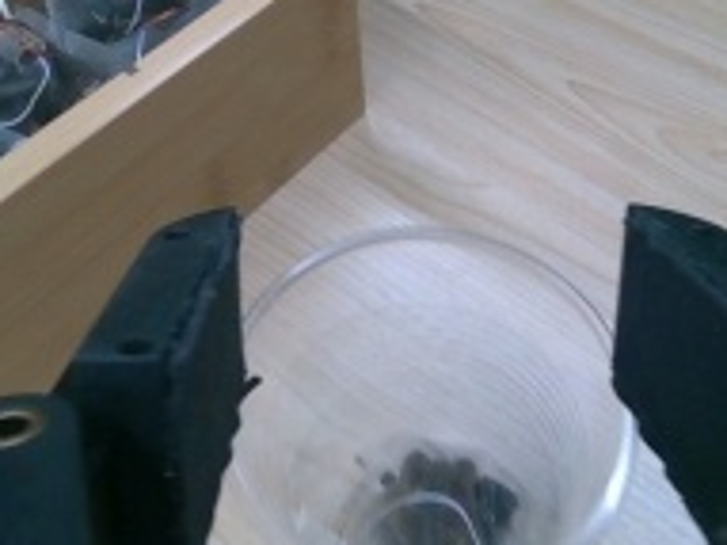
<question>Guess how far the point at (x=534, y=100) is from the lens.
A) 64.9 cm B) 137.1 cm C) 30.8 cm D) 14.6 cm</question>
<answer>C</answer>
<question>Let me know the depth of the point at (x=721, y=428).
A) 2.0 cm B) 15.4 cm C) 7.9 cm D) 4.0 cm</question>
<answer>C</answer>
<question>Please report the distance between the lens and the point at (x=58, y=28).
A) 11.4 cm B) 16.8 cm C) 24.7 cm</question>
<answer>C</answer>
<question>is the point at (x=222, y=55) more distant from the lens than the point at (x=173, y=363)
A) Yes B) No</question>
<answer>A</answer>
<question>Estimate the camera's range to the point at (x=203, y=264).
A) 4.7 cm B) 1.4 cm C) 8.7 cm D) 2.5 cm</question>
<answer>C</answer>
